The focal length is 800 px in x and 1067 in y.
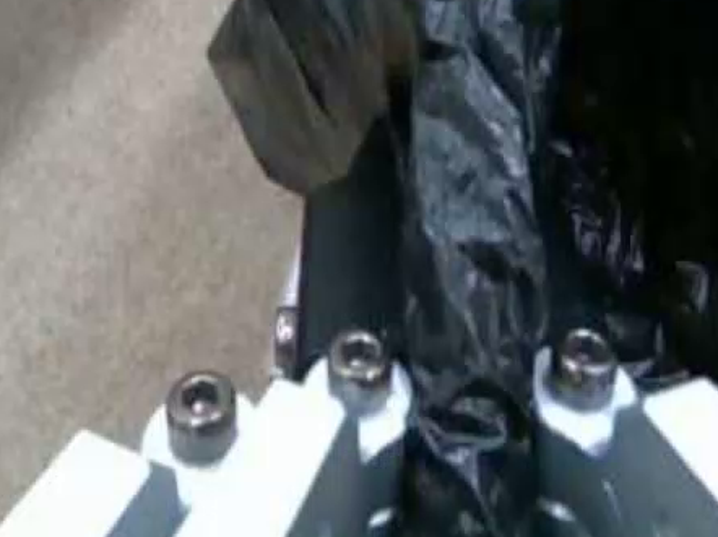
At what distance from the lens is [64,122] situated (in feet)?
1.576

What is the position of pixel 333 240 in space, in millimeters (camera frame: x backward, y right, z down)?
(-116, -4, -3)

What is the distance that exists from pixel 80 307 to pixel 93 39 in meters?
0.142

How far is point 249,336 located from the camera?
1.426ft

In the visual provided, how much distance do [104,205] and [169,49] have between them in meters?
0.090

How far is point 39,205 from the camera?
0.462 metres

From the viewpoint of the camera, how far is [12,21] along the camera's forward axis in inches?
19.88

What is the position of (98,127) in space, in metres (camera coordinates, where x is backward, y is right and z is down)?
(-0.479, -0.160, -0.066)

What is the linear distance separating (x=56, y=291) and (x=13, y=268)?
2.9 centimetres

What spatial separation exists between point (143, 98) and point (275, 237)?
11.3cm

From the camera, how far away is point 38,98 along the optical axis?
48.5 cm

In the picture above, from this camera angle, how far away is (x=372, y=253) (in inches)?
4.44

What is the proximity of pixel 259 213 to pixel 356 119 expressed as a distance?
0.329m

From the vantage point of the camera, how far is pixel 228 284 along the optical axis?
44.5 cm

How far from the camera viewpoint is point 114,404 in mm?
423

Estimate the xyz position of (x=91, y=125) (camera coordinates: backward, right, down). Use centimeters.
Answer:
(-47.9, -16.4, -6.6)

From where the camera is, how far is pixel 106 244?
45.3cm
